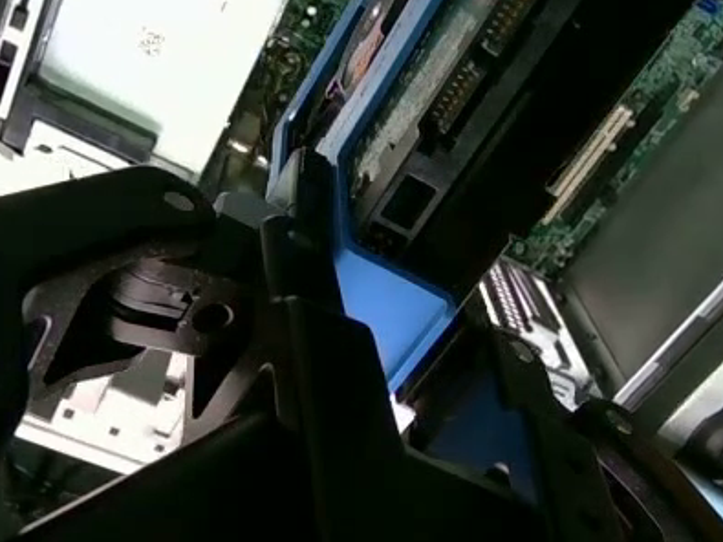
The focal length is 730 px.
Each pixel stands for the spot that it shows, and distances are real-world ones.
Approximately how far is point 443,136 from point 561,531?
0.232ft

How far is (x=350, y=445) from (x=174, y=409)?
51.1cm

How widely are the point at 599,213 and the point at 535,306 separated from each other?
85 millimetres

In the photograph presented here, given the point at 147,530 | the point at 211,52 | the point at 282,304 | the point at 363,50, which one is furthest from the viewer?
the point at 211,52

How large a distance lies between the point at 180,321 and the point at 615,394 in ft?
1.028

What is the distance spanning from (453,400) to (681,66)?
15.16 inches

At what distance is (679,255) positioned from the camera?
0.388 meters

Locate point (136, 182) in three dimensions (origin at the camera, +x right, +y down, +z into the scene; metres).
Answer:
(-0.033, -0.013, 0.105)

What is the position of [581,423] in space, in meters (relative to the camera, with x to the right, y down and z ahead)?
(0.037, 0.026, 0.123)

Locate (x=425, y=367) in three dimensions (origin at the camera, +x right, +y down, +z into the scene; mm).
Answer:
(12, 18, 137)

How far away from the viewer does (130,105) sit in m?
0.293

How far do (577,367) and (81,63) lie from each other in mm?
302

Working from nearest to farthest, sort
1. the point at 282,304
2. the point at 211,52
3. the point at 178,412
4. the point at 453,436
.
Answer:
the point at 282,304
the point at 453,436
the point at 211,52
the point at 178,412

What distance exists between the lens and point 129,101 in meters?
0.292

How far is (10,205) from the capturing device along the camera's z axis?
8.9cm

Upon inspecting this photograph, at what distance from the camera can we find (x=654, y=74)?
44.2 centimetres

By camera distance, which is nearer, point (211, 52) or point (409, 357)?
point (409, 357)

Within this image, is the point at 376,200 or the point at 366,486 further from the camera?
the point at 376,200

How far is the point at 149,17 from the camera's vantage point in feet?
0.903

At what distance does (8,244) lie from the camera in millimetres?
83

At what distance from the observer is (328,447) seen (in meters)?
0.077

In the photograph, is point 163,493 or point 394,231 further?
point 394,231

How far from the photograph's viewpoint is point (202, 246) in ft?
0.354
